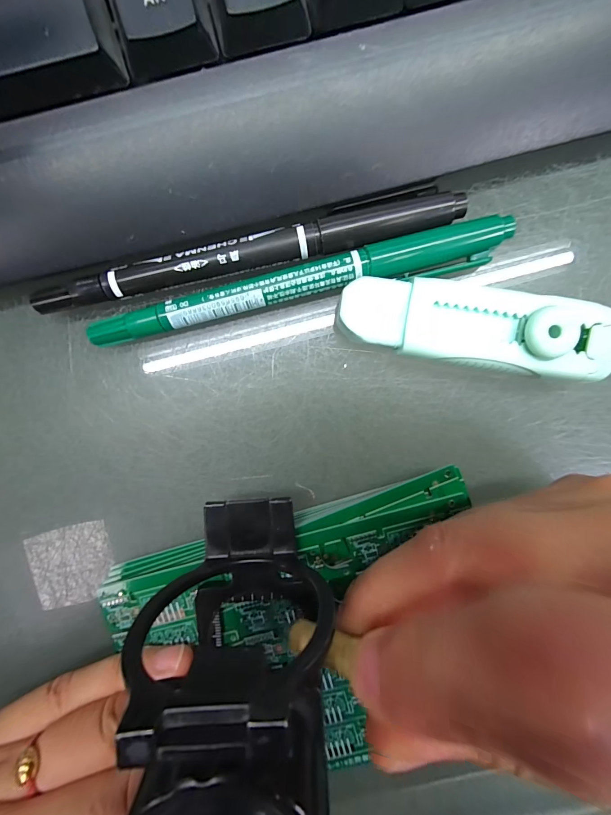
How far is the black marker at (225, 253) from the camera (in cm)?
10.4
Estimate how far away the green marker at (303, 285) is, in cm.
10.5
